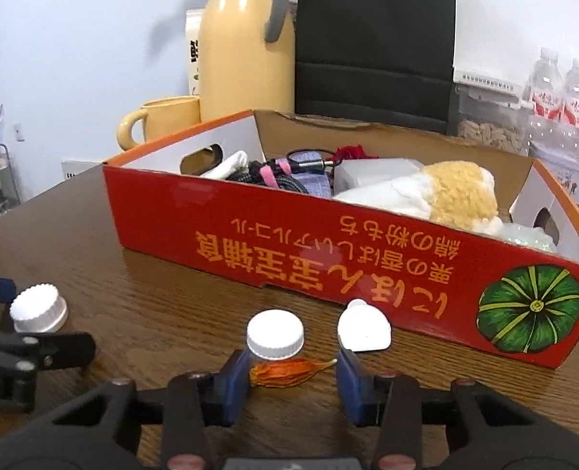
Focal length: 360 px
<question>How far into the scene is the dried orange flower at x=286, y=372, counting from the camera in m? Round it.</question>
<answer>about 0.16 meters</answer>
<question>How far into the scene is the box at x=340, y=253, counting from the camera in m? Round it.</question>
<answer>about 0.18 meters</answer>
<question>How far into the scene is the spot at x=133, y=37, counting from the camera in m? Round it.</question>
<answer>about 0.78 meters</answer>
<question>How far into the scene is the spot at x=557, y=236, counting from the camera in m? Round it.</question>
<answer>about 0.20 meters</answer>
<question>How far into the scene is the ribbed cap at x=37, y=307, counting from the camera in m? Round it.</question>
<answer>about 0.18 meters</answer>
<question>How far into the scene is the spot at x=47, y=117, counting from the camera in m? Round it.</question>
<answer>about 1.06 meters</answer>
